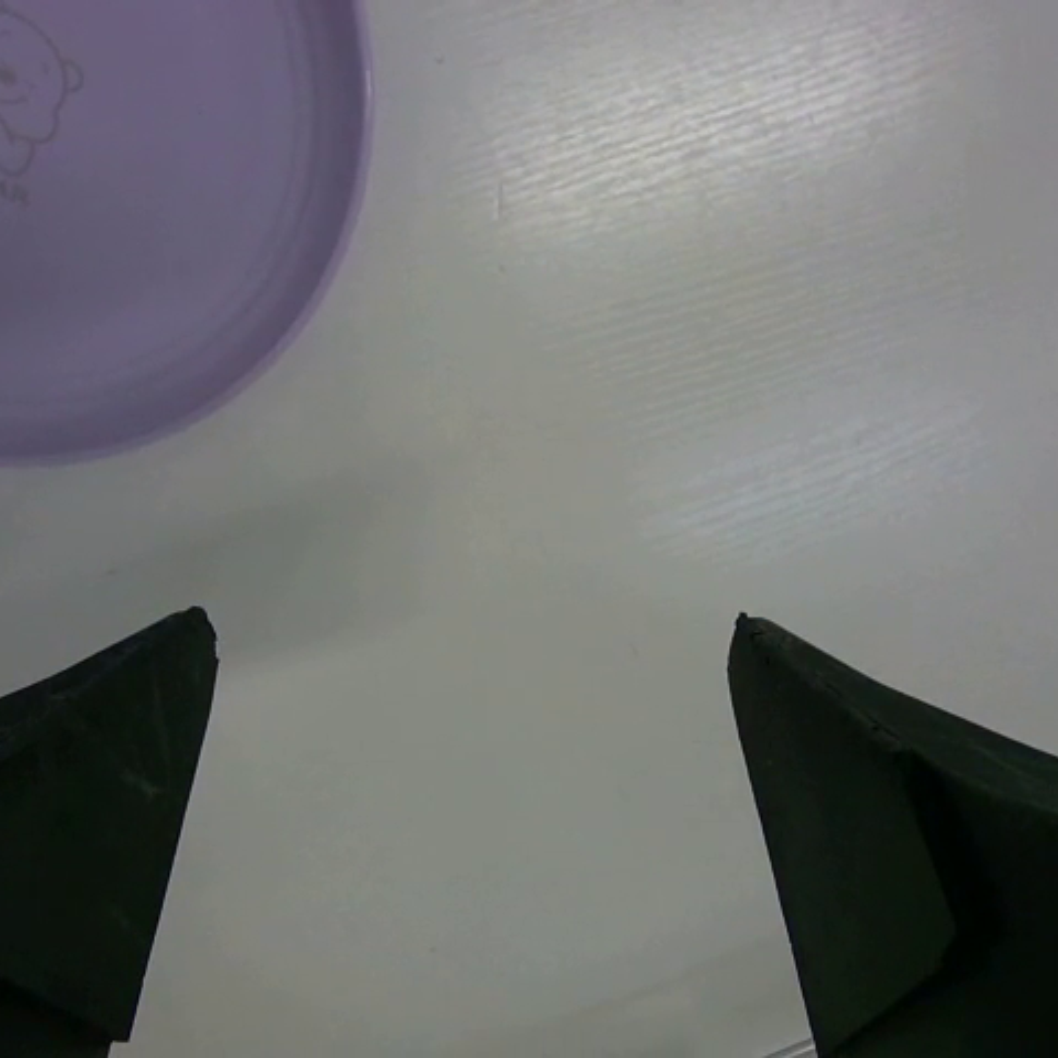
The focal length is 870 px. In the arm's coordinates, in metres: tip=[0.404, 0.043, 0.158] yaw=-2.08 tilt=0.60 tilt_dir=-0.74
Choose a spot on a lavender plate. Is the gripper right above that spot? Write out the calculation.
Lavender plate: at (78, 210)
Spot straight below the gripper: (424, 463)
Offset right in the image: about -0.094 m
Offset up in the image: about 0.079 m
Image right, in the arm's axes = (cos(yaw), sin(yaw)) = (cos(-2.08), sin(-2.08)) = (-0.487, -0.873)
Image up, in the arm's axes = (-sin(yaw), cos(yaw)) = (0.873, -0.487)
Move = offset right * image right + offset up * image up = -0.094 * (-0.487, -0.873) + 0.079 * (0.873, -0.487) = (0.115, 0.044) m
New position = tip + move = (0.404, 0.043) + (0.115, 0.044) = (0.519, 0.087) m
Distance to move = sqrt(0.115^2 + 0.044^2) = 0.123 m
Lined up (within 0.02 m)? 0.123 >= 0.02, so no
